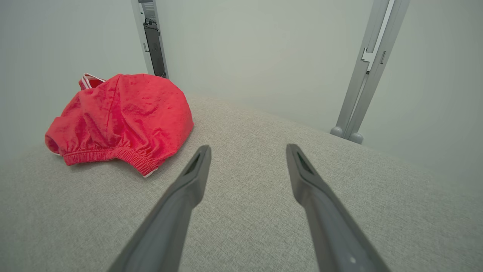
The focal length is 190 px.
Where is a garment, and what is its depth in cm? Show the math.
Location: (125, 121)
Edges: (62, 113), (190, 132)
Span in the image = √((190 − 62)² + (132 − 113)²) = 129 px
True span ≈ 21.4 cm
Depth = focal length × true span / span in the image = 190 × 21.4 / 129 = 31.5 cm
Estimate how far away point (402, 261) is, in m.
0.169
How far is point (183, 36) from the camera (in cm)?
92.3
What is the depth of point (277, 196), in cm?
23.2
